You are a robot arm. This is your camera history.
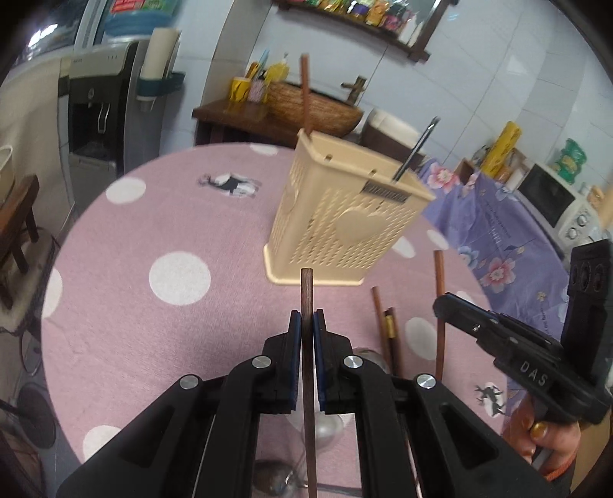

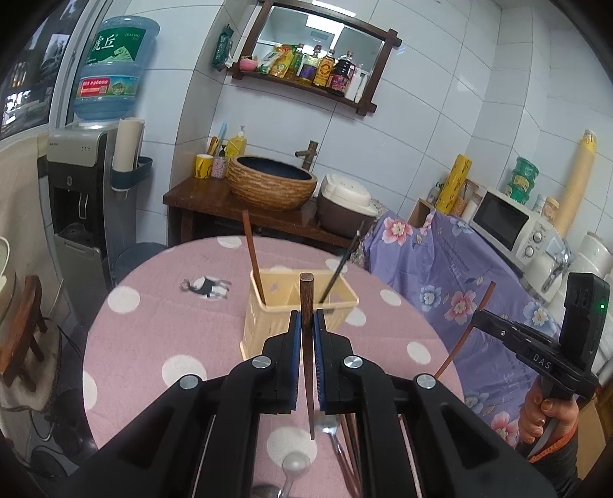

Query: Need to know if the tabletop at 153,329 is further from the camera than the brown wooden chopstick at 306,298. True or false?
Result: True.
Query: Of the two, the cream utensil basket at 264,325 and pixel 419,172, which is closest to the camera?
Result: The cream utensil basket at 264,325.
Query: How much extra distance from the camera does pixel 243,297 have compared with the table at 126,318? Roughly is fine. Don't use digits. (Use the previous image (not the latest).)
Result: Three inches.
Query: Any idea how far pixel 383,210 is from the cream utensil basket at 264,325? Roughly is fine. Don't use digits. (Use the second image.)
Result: Thirty-seven inches.
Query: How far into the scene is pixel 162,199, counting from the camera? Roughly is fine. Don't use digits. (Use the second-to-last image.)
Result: Eleven inches.
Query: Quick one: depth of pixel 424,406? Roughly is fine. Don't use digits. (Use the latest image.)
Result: Two inches.
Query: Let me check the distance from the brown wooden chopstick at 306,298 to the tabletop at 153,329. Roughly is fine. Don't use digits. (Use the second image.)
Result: Thirteen inches.
